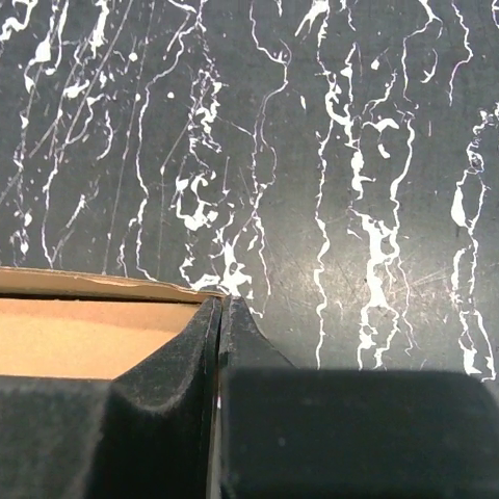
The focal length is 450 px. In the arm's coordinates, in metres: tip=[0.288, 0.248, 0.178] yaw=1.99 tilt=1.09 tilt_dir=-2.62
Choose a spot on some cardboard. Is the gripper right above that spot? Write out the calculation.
Cardboard: at (6, 321)
Where the gripper would land: (275, 329)
Offset right in the image ≈ -0.093 m
Offset up in the image ≈ -0.002 m
Image right, in the arm's axes = (cos(yaw), sin(yaw)) = (cos(1.99), sin(1.99)) = (-0.407, 0.913)
Image up, in the arm's axes = (-sin(yaw), cos(yaw)) = (-0.913, -0.407)
Move = offset right × image right + offset up × image up = -0.093 × (-0.407, 0.913) + (-0.002) × (-0.913, -0.407) = (0.040, -0.084) m
Goal = tip + move = (0.288, 0.248) + (0.040, -0.084) = (0.328, 0.164) m
Length of the move = √(0.040² + (-0.084)²) = 0.093 m
Lined up (within 0.02 m)? 0.093 ≥ 0.02, so no
